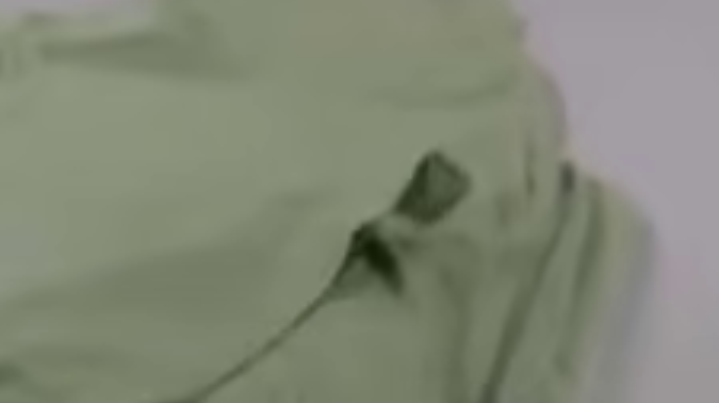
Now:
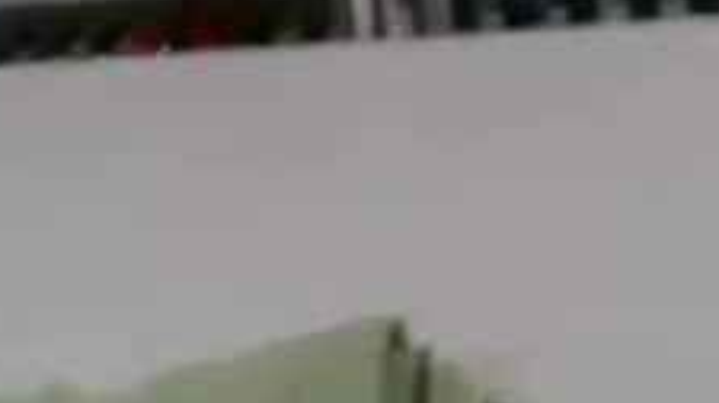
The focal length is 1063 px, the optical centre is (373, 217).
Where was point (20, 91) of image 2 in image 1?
out of view
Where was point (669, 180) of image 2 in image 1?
out of view
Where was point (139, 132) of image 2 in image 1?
out of view
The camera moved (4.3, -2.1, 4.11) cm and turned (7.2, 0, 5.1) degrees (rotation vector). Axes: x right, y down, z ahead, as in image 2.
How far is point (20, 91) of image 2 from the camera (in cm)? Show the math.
Same point in image 1: out of view, so can't triangulate
Estimated depth ≈ 66.8 cm
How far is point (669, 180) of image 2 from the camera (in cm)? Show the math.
Same point in image 1: out of view, so can't triangulate
Estimated depth ≈ 46.4 cm
